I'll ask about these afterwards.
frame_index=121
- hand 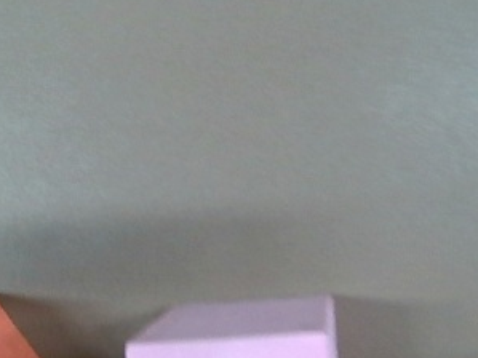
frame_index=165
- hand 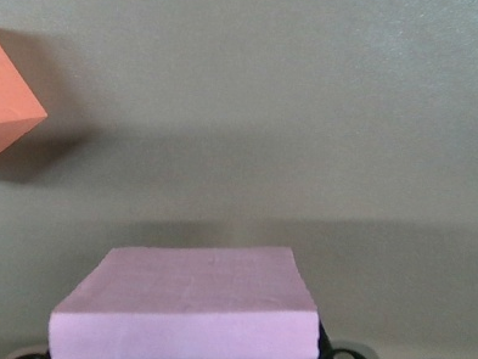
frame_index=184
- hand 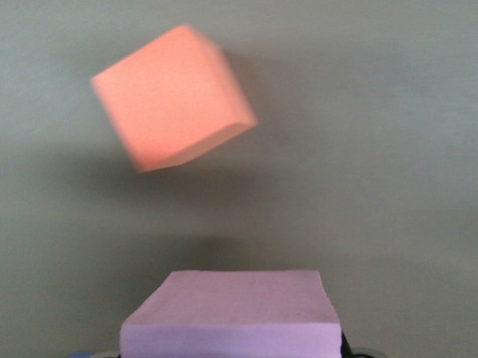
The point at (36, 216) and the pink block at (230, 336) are 25.0 cm apart.
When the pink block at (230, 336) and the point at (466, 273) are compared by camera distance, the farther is the point at (466, 273).
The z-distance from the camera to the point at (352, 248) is 25.6 cm.
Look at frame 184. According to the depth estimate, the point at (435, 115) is 23.6 cm from the camera.
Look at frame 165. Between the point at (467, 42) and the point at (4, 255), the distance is 26.9 cm.
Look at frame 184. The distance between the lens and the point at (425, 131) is 23.8 cm.
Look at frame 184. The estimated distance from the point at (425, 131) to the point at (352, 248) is 9.0 cm.
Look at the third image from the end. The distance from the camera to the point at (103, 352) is 25.3 cm.
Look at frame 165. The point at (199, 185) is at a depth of 24.7 cm.
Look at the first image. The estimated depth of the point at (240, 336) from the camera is 18.8 cm.
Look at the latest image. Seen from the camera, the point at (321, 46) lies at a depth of 24.8 cm.
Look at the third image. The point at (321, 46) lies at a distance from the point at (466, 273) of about 17.7 cm.
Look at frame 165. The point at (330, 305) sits 25.1 cm from the camera.
